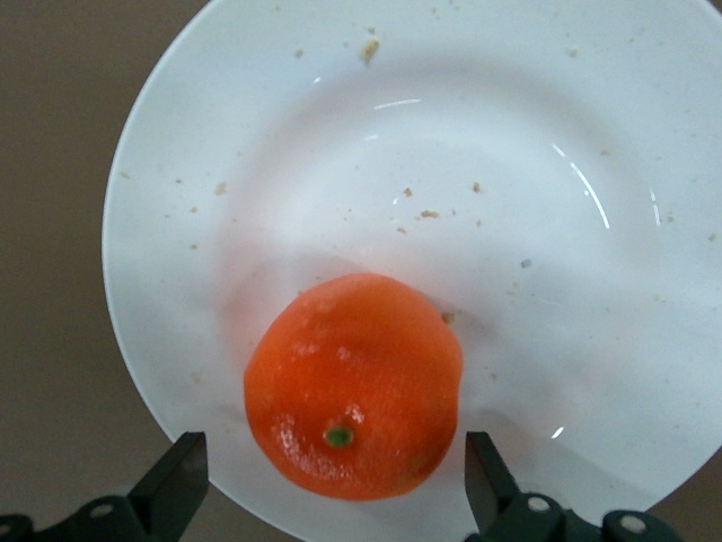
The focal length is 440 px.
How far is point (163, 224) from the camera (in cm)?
15.3
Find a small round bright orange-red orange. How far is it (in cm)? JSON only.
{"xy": [352, 384], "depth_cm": 12.6}
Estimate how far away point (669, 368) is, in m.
0.15
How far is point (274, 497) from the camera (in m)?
0.17
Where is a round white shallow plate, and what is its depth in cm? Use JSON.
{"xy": [339, 147], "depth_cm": 15.3}
